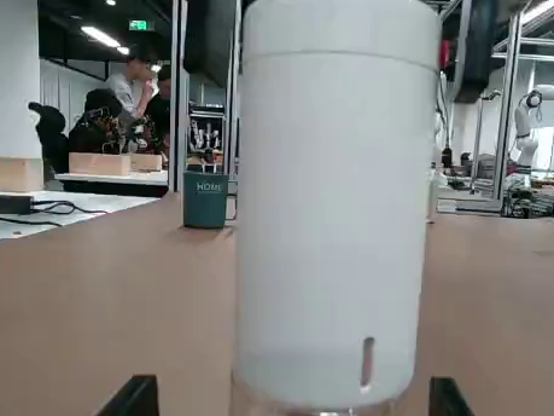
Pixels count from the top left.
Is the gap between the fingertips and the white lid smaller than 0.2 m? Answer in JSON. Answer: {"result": true}
